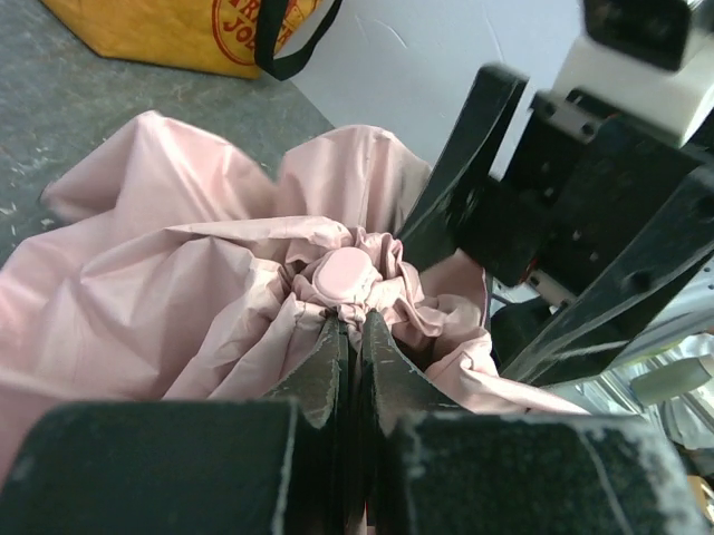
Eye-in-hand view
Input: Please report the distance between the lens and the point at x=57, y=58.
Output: About 428 mm
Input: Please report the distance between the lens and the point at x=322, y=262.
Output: About 151 mm
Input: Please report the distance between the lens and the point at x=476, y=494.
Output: About 30 mm
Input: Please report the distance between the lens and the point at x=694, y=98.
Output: About 153 mm
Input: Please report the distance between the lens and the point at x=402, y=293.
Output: About 161 mm
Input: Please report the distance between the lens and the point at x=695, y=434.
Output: About 1352 mm
